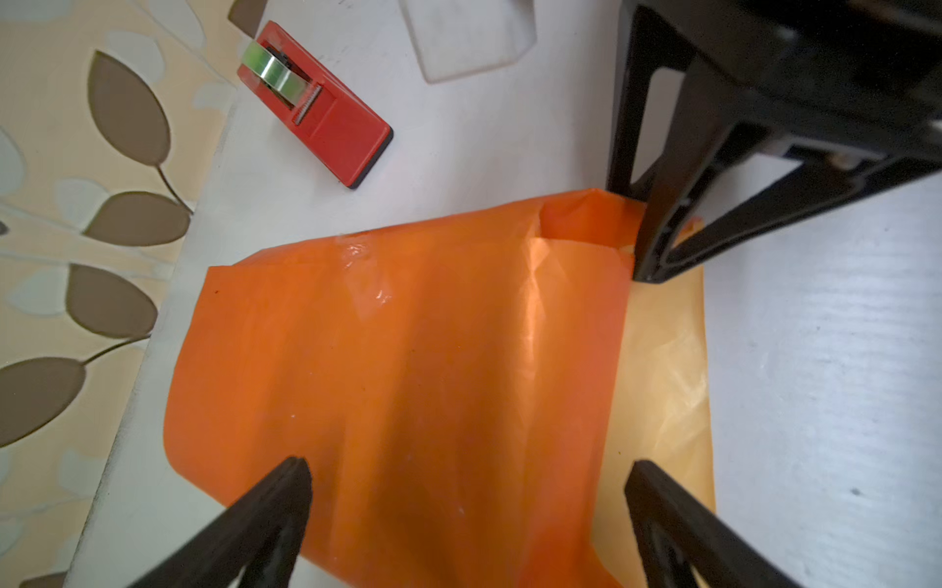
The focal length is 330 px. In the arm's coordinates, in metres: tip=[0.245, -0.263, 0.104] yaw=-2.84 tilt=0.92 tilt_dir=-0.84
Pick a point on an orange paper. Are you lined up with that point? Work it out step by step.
Orange paper: at (410, 354)
Going straight down, the gripper lands at: (480, 478)
Error right in the image ≈ -0.029 m
Error up in the image ≈ 0.038 m
Image right, in the arm's axes = (cos(yaw), sin(yaw)) = (cos(-2.84), sin(-2.84)) = (-0.955, -0.297)
Image up, in the arm's axes = (-sin(yaw), cos(yaw)) = (0.297, -0.955)
Move = error right × image right + error up × image up = -0.029 × (-0.955, -0.297) + 0.038 × (0.297, -0.955) = (0.039, -0.028) m
Goal = tip + move = (0.245, -0.263) + (0.039, -0.028) = (0.284, -0.291) m
Distance to move = √(0.039² + (-0.028)²) = 0.048 m
Lined up (within 0.02 m)? 0.048 ≥ 0.02, so no
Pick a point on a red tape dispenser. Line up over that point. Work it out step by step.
Red tape dispenser: at (302, 92)
Going straight down, the gripper lands at: (480, 478)
Error right in the image ≈ -0.157 m
Error up in the image ≈ 0.246 m
Image right, in the arm's axes = (cos(yaw), sin(yaw)) = (cos(-2.84), sin(-2.84)) = (-0.955, -0.297)
Image up, in the arm's axes = (-sin(yaw), cos(yaw)) = (0.297, -0.955)
Move = error right × image right + error up × image up = -0.157 × (-0.955, -0.297) + 0.246 × (0.297, -0.955) = (0.223, -0.188) m
Goal = tip + move = (0.245, -0.263) + (0.223, -0.188) = (0.468, -0.451) m
Distance to move = √(0.223² + (-0.188)²) = 0.292 m
Lined up before moving (within 0.02 m)? 0.292 ≥ 0.02, so no
